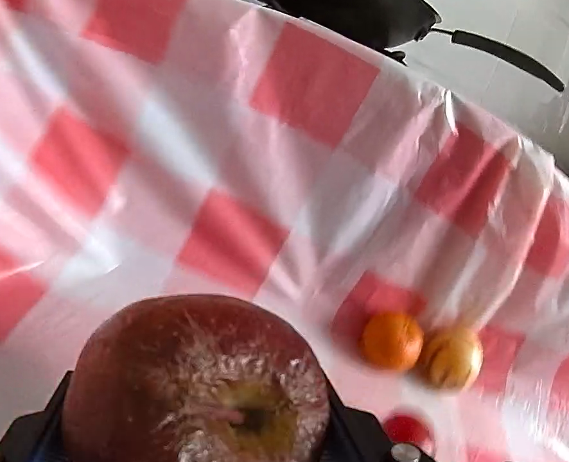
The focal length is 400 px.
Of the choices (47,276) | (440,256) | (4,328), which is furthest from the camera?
(440,256)

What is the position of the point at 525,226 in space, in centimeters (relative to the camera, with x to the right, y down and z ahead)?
(16.0, -0.8, 22.5)

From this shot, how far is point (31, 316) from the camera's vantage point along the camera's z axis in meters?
0.171

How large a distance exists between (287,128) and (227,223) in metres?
0.071

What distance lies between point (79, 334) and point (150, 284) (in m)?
0.059

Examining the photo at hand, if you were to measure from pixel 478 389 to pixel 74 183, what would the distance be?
0.335m

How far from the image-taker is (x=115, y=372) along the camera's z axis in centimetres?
6.9

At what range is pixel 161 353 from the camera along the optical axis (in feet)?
0.241

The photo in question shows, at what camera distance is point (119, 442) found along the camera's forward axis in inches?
2.45

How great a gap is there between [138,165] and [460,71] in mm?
770

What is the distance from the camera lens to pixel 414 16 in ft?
1.388

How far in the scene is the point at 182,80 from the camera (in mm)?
214

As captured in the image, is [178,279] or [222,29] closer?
[222,29]

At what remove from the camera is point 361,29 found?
1.476 feet

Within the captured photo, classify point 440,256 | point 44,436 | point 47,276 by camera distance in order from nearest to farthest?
1. point 44,436
2. point 47,276
3. point 440,256

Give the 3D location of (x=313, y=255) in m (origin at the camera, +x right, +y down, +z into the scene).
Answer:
(0.019, 0.016, 0.258)

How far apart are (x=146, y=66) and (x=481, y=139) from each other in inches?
7.97

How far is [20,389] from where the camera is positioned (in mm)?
136

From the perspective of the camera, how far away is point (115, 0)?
0.637 ft

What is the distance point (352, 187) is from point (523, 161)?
0.377ft

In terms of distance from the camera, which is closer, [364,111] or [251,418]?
[251,418]

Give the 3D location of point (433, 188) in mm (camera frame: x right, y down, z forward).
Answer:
(93, -27, 232)

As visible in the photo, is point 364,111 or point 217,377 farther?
point 364,111
